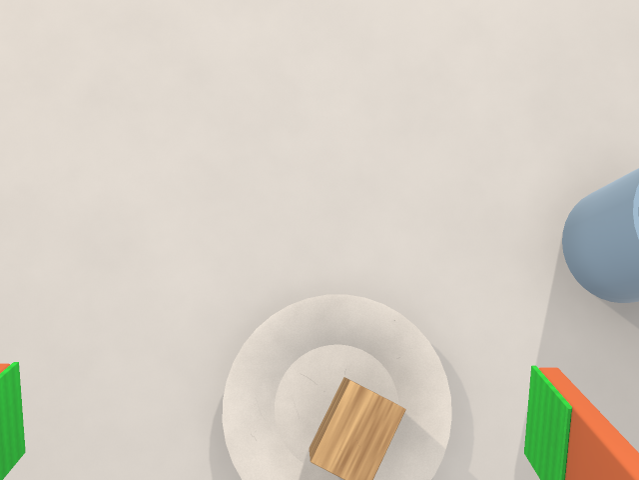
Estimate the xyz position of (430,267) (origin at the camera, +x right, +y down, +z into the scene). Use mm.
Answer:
(75, 18, 445)

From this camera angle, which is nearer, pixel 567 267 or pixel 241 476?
pixel 241 476

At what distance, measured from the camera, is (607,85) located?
18.53 inches

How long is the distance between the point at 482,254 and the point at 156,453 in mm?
248

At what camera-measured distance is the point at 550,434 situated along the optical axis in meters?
0.106

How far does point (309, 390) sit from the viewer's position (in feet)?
1.397

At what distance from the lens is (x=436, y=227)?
1.476ft

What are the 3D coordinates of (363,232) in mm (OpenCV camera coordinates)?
(30, -5, 448)

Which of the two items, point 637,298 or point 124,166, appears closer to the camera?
point 637,298

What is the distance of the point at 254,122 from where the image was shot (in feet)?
1.502

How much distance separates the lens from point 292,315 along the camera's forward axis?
423 mm

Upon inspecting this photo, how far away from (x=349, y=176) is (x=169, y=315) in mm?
151

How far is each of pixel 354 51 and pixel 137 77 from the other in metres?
0.152

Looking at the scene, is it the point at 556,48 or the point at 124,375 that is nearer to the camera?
the point at 124,375

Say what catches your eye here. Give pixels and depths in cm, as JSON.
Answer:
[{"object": "block", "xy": [355, 432], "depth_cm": 37.0}, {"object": "plate", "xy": [309, 376], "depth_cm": 42.7}]

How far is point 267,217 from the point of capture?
0.447 meters

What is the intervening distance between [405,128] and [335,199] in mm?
70

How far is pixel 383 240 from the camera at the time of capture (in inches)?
17.61
